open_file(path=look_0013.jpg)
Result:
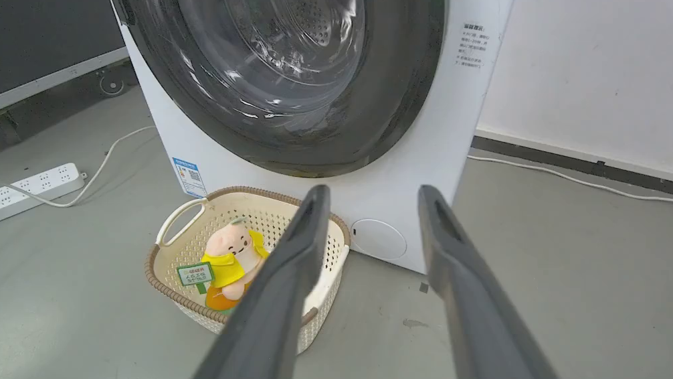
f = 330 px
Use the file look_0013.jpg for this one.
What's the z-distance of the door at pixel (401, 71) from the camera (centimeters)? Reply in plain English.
In camera coordinates, the door at pixel (401, 71) has a depth of 36.0cm.
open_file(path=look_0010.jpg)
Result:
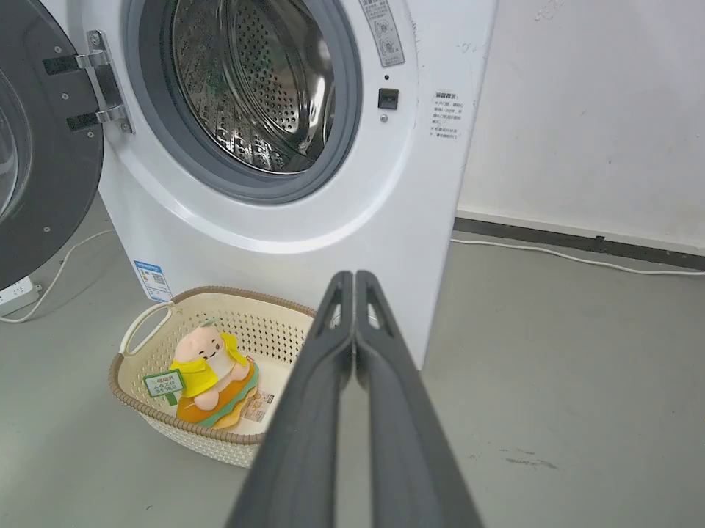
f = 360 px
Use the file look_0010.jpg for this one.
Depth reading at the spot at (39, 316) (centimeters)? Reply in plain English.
As far as I can tell, the spot at (39, 316) is 79.2cm from the camera.
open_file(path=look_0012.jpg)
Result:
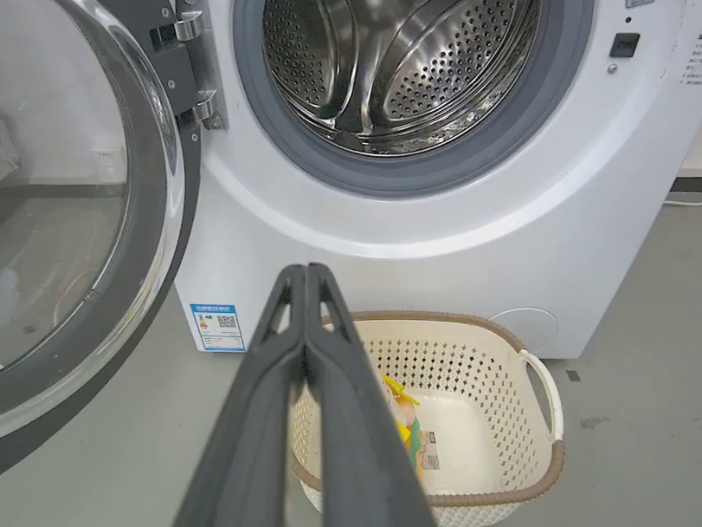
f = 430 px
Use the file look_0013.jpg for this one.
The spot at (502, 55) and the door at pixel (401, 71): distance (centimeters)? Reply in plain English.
Taking depth into account, the spot at (502, 55) and the door at pixel (401, 71) are 60.7cm apart.
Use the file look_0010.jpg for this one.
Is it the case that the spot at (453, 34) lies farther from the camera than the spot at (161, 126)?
No.
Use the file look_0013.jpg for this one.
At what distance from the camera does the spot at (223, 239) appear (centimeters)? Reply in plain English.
Relative to the camera, the spot at (223, 239) sits at a depth of 55.6cm.
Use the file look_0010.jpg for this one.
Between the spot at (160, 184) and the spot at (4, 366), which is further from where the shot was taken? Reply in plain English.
Comparing how far the spot at (4, 366) and the spot at (160, 184) are from the camera, the farther is the spot at (4, 366).
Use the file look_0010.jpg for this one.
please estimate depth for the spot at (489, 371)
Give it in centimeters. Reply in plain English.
The image puts the spot at (489, 371) at a depth of 68.7cm.
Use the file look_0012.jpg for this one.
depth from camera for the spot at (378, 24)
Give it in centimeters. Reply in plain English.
The spot at (378, 24) appears at a camera distance of 70.3cm.
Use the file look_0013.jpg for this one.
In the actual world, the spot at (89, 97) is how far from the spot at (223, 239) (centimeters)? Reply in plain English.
The direct distance between the spot at (89, 97) and the spot at (223, 239) works out to 115.6cm.
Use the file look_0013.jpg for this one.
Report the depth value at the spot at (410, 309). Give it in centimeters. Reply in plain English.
The z-distance from the camera to the spot at (410, 309) is 62.5cm.
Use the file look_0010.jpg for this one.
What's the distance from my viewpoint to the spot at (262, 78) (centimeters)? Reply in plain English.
The image puts the spot at (262, 78) at a depth of 73.3cm.
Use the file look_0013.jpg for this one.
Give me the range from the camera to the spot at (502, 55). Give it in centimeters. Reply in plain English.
The depth of the spot at (502, 55) is 80.1cm.
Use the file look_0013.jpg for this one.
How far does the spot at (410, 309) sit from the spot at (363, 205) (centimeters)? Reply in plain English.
Straight-line distance, the spot at (363, 205) to the spot at (410, 309): 22.4cm.
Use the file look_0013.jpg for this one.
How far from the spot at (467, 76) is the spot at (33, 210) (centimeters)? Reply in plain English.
The 3D distance between the spot at (33, 210) and the spot at (467, 76) comes to 103.4cm.
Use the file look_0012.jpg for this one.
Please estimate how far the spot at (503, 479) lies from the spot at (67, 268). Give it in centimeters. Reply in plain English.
The straight-line distance between the spot at (503, 479) and the spot at (67, 268) is 53.8cm.
